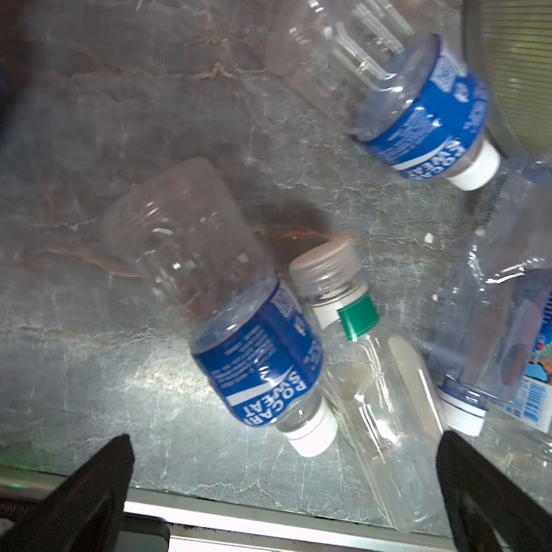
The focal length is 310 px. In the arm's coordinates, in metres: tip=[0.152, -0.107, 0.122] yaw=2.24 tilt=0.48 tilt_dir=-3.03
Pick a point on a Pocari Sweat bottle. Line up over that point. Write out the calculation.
Pocari Sweat bottle: pixel (257, 353)
Spot straight below the gripper: (255, 380)
Error right in the picture ≈ 0.001 m
Error up in the picture ≈ 0.012 m
Picture right, in the arm's axes = (cos(yaw), sin(yaw)) = (cos(2.24), sin(2.24)) = (-0.620, 0.784)
Picture up, in the arm's axes = (-sin(yaw), cos(yaw)) = (-0.784, -0.620)
Move = error right · picture right + error up · picture up = 0.001 · (-0.620, 0.784) + 0.012 · (-0.784, -0.620) = (-0.010, -0.007) m
Target = tip + move = (0.152, -0.107) + (-0.010, -0.007) = (0.142, -0.114) m
Length of the move = √((-0.010)² + (-0.007)²) = 0.012 m
Lined up to begin with (within 0.02 m)? 0.012 < 0.02, so yes
